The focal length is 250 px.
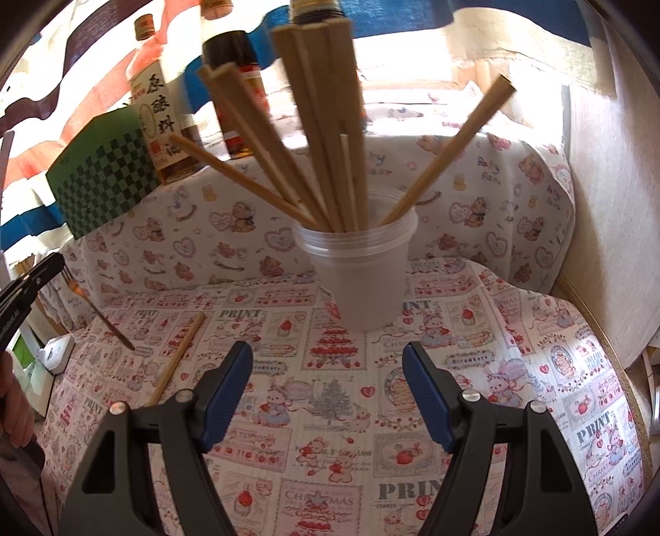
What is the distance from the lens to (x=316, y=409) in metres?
0.170

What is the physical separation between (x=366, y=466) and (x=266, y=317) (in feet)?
0.577

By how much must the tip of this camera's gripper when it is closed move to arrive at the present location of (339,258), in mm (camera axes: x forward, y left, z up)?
(37, -6, 50)

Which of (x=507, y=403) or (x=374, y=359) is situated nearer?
(x=507, y=403)

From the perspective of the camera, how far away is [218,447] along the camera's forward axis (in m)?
0.150

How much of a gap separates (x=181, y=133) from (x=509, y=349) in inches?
15.48

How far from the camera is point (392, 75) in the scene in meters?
0.285

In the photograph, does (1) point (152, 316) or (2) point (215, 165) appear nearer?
(2) point (215, 165)

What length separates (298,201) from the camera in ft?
0.568

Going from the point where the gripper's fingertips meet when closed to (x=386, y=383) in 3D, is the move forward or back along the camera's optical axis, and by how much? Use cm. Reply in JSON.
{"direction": "forward", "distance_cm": 4.8}

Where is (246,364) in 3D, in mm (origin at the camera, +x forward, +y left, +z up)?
(101, 35, -37)

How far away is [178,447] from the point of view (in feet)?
0.157

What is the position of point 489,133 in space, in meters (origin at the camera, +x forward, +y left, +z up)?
(0.188, -0.165, 0.148)

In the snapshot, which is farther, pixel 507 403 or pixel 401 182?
pixel 401 182

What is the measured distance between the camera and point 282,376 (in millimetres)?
199

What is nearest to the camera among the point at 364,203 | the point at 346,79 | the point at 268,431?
the point at 346,79

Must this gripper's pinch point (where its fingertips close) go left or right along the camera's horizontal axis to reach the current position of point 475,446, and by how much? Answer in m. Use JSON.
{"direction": "right", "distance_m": 0.039}

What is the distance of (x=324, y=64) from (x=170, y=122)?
0.852 feet

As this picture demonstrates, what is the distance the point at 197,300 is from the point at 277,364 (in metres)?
0.166

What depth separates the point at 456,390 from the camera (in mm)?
75

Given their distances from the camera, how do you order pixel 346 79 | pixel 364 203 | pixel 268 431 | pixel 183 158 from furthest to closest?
pixel 183 158, pixel 268 431, pixel 364 203, pixel 346 79

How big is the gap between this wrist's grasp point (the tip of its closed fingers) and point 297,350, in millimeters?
98

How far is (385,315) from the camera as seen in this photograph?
214 millimetres

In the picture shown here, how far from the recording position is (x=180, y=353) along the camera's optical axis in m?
0.228

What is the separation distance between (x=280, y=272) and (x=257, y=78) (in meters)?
0.233

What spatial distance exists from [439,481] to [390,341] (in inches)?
4.93

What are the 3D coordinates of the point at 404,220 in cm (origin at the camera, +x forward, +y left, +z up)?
(16.1, -5.1, 3.9)
